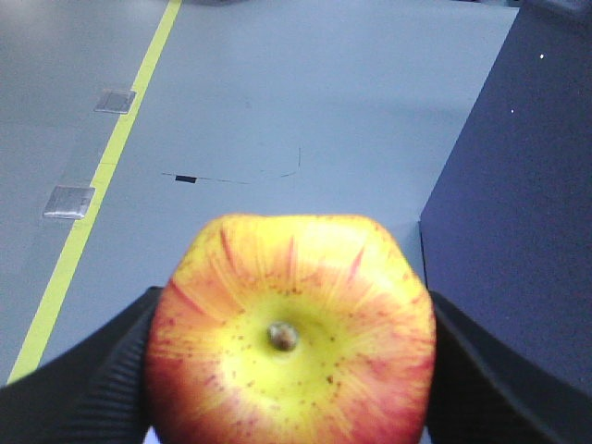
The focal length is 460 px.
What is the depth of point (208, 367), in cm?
10.1
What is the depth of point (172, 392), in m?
0.10
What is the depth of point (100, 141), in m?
1.50
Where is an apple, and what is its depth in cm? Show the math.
Pixel: (292, 332)
Opposite edges: (151, 328), (434, 328)
Size in pixels = 434 - 151 = 283 px
True size ≈ 6.6 cm
Distance = focal length × true size / size in pixels = 460 × 6.6 / 283 = 10.7 cm
